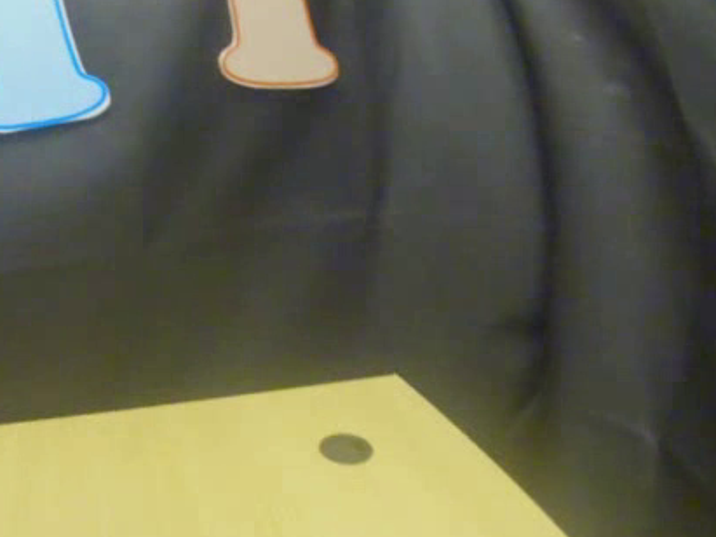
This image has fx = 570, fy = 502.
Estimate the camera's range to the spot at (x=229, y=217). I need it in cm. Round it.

63 cm

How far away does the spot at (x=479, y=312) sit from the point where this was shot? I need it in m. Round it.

0.78 m

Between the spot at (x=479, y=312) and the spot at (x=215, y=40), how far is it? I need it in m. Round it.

0.50 m

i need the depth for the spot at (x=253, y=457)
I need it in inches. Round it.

20 in

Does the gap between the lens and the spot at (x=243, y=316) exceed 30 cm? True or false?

true

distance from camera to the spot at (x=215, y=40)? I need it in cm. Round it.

59 cm

